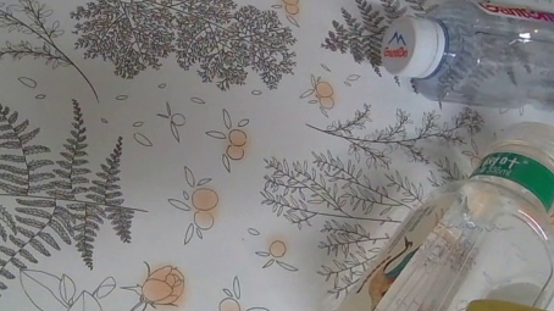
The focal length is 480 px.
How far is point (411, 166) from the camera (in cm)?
26.7
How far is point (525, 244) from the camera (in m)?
0.207
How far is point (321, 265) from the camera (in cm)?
23.5
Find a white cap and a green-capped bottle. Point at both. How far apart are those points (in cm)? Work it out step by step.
White cap: pixel (414, 40), depth ≈ 24.2 cm
Green-capped bottle: pixel (480, 240), depth ≈ 20.7 cm
Difference in the image plane ≈ 9.7 cm
Depth difference = 24.2 − 20.7 = 3.5 cm
Total distance = √(difference in the image plane² + depth difference²) = √(9.7² + 3.5²) = 10.3 cm
